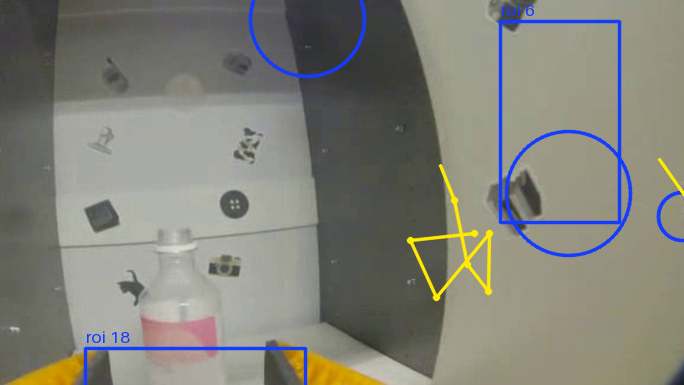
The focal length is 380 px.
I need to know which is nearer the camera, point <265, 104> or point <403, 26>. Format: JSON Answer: {"answer": "point <403, 26>"}
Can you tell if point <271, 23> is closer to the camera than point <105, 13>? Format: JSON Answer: {"answer": false}
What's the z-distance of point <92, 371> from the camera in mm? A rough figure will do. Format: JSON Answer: {"answer_mm": 102}
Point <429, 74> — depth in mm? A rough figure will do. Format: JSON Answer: {"answer_mm": 302}
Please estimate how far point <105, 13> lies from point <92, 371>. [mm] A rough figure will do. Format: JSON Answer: {"answer_mm": 565}
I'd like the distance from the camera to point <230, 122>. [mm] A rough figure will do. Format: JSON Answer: {"answer_mm": 506}
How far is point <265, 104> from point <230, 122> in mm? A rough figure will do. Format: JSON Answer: {"answer_mm": 64}
